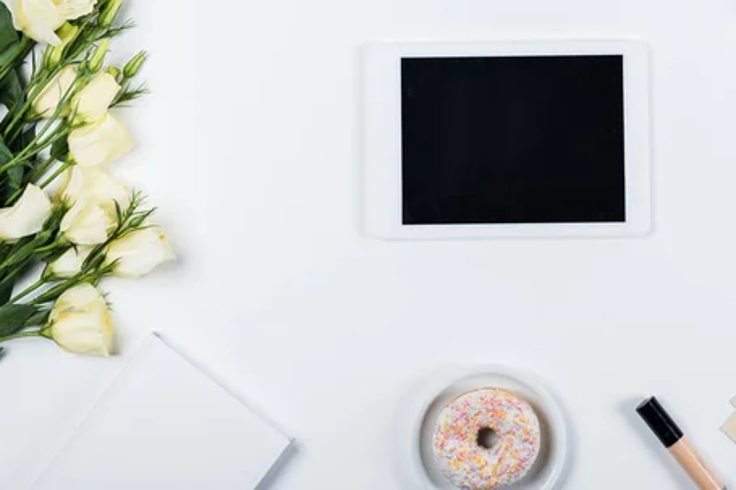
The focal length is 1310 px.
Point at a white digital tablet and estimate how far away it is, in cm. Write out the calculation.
Location: (507, 141)
Edge pixels: (364, 141), (649, 138)
Size in pixels = √((649 − 364)² + (141 − 138)²) = 285 px
Real size ≈ 20.3 cm
Distance = focal length × real size / size in pixels = 1310 × 20.3 / 285 = 93.3 cm
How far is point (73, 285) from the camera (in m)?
0.92
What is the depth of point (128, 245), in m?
0.92
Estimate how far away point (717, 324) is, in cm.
94.3
